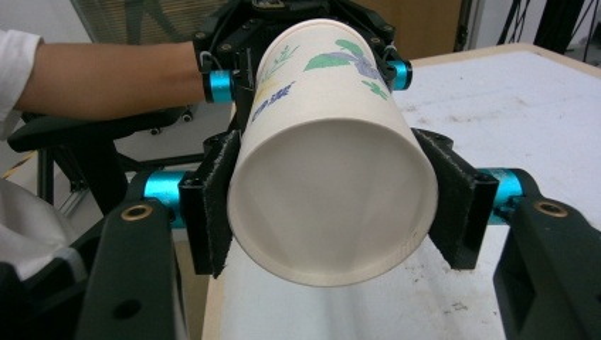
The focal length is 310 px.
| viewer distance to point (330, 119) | 2.6 inches |
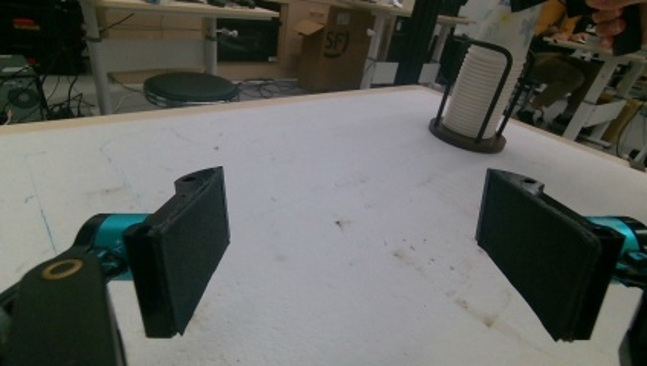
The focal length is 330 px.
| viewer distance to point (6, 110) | 49.2 inches |
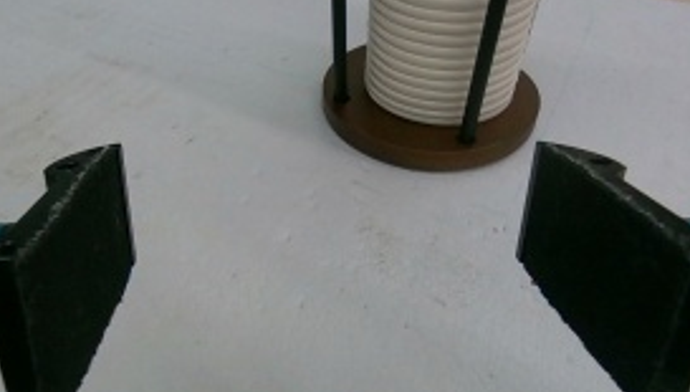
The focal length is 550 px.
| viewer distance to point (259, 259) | 8.3 inches |
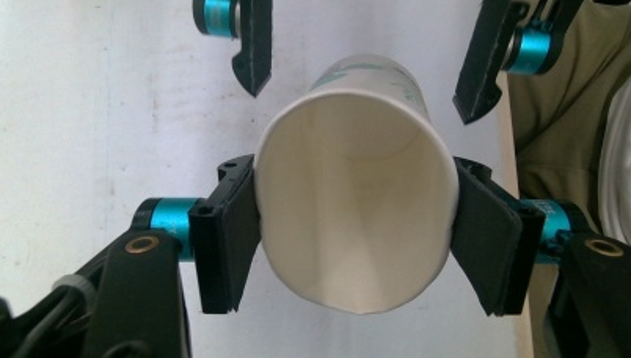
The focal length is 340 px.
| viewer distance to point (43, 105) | 10.9 inches |
